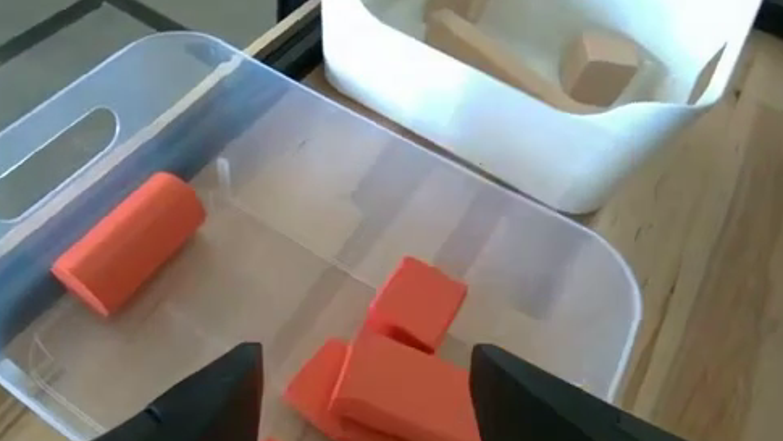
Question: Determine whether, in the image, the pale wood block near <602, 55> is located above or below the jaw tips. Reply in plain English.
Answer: In the image, the pale wood block near <602, 55> is above the jaw tips.

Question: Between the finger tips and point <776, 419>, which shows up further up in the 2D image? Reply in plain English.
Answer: The finger tips are further up in the 2D image.

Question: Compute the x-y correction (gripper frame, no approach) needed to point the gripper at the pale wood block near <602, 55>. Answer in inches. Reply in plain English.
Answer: The sideways and vertical offset from the gripper's axis to the pale wood block near <602, 55> is 5.7 inches right and 2.9 inches up.

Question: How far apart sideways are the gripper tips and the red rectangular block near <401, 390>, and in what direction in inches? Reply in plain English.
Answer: Laterally, the red rectangular block near <401, 390> lies away from the gripper tips by 0.6 inches right.

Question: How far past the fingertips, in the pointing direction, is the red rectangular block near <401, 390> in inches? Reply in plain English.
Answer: The forward distance from the fingertips along the tool axis to the red rectangular block near <401, 390> is 2.6 inches.

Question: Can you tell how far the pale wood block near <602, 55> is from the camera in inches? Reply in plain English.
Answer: The camera is separated from the pale wood block near <602, 55> by 11.6 inches.

